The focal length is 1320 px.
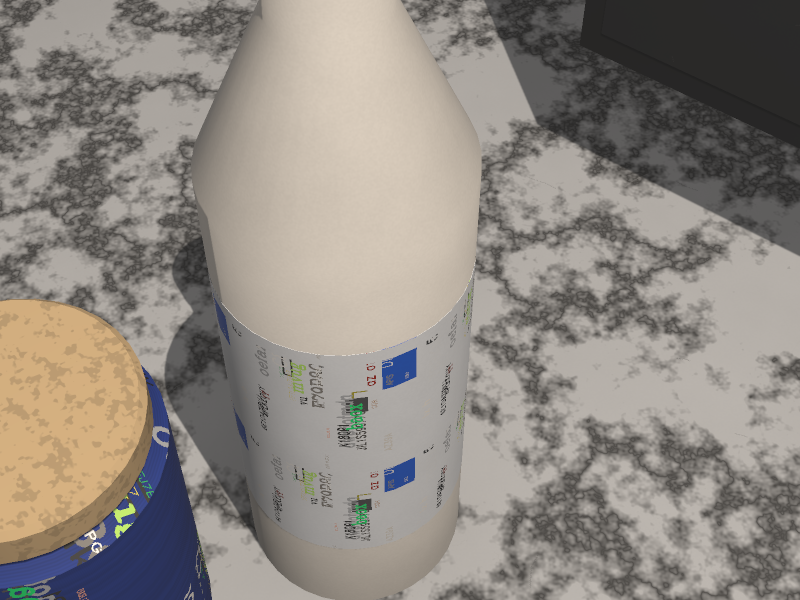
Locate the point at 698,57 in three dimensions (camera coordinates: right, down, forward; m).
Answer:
(0.112, -0.091, 0.498)

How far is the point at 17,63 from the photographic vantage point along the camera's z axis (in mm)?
643

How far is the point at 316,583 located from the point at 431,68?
214 mm

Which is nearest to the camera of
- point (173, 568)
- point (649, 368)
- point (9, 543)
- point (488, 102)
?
point (9, 543)

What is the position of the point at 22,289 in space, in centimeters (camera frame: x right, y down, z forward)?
(-15.9, -0.4, 55.7)

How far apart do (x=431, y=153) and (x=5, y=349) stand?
138mm

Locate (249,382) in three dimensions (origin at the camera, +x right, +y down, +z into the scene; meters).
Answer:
(-0.043, 0.024, 0.381)

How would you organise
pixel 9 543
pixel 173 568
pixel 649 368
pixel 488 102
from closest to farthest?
pixel 9 543
pixel 173 568
pixel 649 368
pixel 488 102

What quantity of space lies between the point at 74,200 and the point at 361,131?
1.022 ft

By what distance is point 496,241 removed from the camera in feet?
1.879

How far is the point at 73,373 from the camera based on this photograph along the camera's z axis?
36.7 centimetres

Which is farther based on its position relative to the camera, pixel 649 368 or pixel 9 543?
pixel 649 368

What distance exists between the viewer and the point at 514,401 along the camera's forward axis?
0.522m

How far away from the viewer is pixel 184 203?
1.924 feet

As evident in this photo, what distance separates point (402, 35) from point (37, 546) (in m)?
0.161

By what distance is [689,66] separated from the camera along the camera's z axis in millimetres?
504

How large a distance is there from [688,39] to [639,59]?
27 millimetres

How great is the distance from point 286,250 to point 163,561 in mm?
120

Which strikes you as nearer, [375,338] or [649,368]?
[375,338]

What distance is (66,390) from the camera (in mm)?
364

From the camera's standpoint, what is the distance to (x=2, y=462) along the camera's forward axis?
0.350 m

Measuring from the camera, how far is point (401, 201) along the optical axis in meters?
0.319

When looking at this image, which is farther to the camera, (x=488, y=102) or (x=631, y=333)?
(x=488, y=102)
